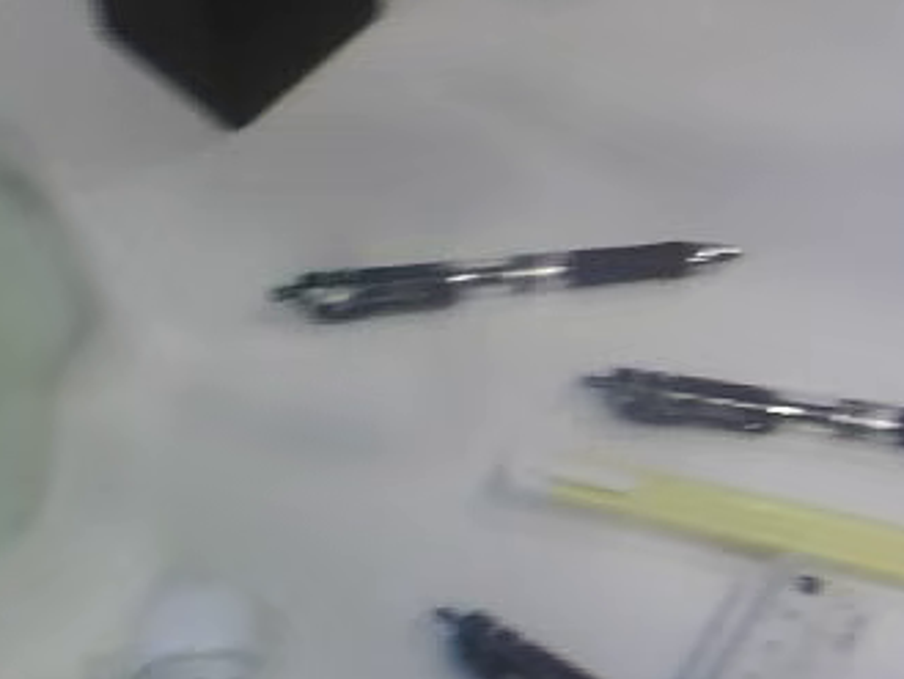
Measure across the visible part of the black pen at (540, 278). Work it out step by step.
Real span: about 13.9 cm
Edges: (276, 301), (714, 264)
Span in the image = sqrt((714 - 276)^2 + (301 - 264)^2) = 440 px
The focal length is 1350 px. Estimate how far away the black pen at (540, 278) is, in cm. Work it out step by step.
Distance from the camera = focal length * real span / span in the image = 1350 * 13.9 / 440 = 42.6 cm
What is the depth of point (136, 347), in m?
0.428
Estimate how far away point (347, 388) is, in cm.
41.7
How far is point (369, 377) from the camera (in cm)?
41.8
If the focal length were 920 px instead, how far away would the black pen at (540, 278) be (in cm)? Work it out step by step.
Distance from the camera = focal length * real span / span in the image = 920 * 13.9 / 440 = 29.1 cm
